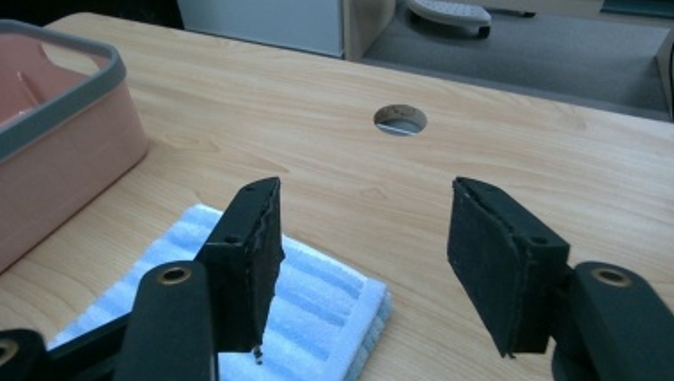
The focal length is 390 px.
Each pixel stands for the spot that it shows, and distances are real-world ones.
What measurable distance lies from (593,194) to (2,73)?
0.53 meters

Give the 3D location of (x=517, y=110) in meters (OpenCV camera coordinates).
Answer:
(0.171, -0.076, 0.365)

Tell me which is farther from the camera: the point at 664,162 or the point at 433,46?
the point at 433,46

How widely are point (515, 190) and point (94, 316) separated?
291 mm

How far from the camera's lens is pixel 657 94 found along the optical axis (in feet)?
4.47

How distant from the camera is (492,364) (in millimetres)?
209

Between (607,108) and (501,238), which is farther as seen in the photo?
(607,108)

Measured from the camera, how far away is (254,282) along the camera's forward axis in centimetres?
7.4

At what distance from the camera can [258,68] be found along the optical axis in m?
0.44

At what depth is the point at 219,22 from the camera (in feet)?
5.27

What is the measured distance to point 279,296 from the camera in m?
0.22

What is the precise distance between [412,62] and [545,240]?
5.298ft

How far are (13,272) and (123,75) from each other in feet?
0.51

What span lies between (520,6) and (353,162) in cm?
113.3

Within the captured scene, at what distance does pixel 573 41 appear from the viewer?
64.85 inches

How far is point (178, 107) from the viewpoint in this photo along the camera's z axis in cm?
39.0

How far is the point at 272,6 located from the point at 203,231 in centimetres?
142.7

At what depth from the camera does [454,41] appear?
1.68m

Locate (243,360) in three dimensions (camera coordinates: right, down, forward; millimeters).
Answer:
(-48, 88, 201)

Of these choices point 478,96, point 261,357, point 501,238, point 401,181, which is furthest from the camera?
point 478,96

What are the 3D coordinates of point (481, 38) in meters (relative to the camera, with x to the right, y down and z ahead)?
(0.640, -0.677, 1.694)

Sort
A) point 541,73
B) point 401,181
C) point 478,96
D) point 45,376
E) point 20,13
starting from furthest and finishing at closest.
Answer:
point 541,73
point 20,13
point 478,96
point 401,181
point 45,376
